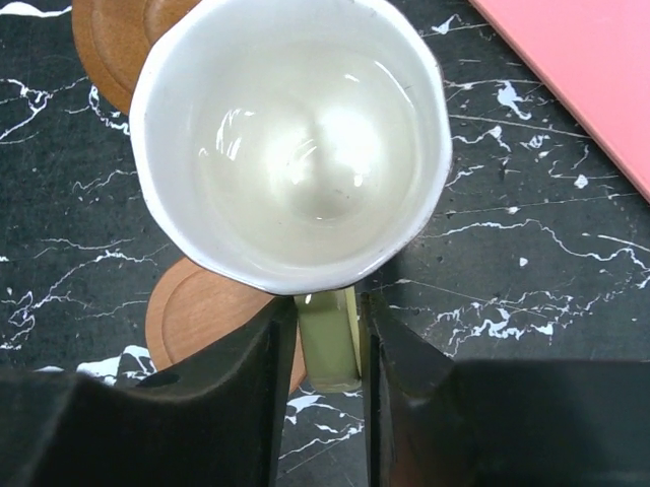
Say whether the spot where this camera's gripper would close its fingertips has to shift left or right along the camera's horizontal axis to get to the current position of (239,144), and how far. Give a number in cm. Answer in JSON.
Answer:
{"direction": "left", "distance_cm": 2.5}

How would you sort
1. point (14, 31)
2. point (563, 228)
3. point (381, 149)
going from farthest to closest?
point (14, 31)
point (563, 228)
point (381, 149)

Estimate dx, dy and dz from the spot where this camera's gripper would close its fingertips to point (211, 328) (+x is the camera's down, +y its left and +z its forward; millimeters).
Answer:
(25, 58, 81)

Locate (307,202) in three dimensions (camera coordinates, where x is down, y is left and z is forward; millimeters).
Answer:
(-12, 5, 133)

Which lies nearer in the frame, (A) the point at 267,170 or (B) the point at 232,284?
(A) the point at 267,170

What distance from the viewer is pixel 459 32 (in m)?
0.214

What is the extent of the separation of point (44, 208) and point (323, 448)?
0.198m

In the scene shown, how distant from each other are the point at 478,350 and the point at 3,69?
11.39 inches

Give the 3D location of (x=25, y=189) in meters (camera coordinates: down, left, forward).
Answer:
(-0.029, 0.160, 0.243)

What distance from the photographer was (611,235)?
211mm

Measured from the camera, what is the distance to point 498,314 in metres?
0.220

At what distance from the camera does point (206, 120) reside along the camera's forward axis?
0.409 ft

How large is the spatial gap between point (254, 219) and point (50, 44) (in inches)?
7.48

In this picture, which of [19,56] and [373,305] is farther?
[19,56]

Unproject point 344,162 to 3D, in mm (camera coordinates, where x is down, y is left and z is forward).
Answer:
(-24, -6, 129)

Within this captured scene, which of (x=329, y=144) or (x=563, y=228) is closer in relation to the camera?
(x=329, y=144)

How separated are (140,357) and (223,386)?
0.644 ft

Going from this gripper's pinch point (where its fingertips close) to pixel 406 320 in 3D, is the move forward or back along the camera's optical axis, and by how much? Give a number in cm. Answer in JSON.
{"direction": "forward", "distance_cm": 7.6}

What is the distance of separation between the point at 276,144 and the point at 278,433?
3.16 inches

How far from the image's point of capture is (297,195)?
132 mm

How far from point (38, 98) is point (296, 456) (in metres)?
0.234

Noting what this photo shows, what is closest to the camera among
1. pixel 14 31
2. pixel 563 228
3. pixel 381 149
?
pixel 381 149

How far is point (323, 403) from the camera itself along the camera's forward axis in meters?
0.232

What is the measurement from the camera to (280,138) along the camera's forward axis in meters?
0.130

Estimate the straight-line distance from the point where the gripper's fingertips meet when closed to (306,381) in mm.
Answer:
100

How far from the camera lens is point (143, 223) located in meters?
0.237

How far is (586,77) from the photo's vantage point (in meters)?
0.205
